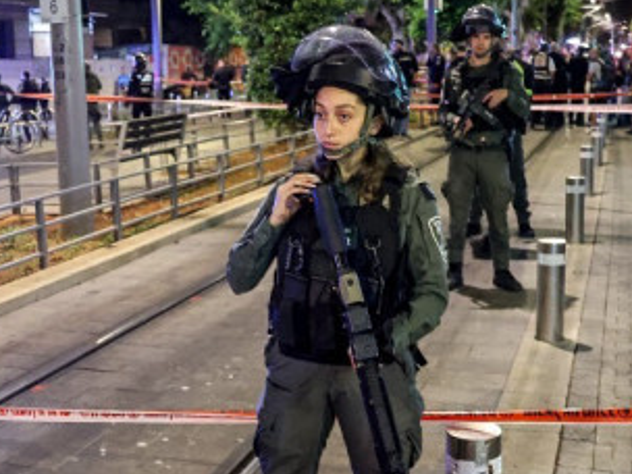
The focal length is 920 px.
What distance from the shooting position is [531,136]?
2170cm

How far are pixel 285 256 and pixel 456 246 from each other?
189 inches

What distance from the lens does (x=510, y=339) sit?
21.0 feet

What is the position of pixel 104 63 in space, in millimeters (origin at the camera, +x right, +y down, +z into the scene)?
(-8523, -7010, 36501)

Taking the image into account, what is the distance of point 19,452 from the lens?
4774mm

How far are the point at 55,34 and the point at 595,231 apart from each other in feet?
20.4

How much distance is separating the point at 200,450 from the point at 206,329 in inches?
84.7

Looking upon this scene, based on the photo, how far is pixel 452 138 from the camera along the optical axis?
292 inches

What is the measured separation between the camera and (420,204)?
113 inches

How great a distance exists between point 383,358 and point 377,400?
145mm

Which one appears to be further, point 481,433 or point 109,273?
point 109,273

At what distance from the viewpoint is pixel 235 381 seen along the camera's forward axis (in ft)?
19.0

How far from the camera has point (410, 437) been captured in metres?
2.83

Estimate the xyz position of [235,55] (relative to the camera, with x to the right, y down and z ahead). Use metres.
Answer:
(-3.38, -7.69, 38.36)

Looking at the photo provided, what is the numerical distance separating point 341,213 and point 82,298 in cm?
552

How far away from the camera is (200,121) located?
24666 millimetres

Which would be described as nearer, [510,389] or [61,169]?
[510,389]

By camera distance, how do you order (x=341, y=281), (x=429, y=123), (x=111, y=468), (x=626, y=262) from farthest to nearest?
(x=429, y=123) > (x=626, y=262) > (x=111, y=468) > (x=341, y=281)

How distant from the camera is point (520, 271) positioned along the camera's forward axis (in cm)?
839

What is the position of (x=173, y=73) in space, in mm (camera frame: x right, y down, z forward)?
(-6544, -7499, 41647)

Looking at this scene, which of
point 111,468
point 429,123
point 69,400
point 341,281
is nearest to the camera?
point 341,281

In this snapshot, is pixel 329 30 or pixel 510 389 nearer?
pixel 329 30

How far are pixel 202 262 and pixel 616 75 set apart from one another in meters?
20.9
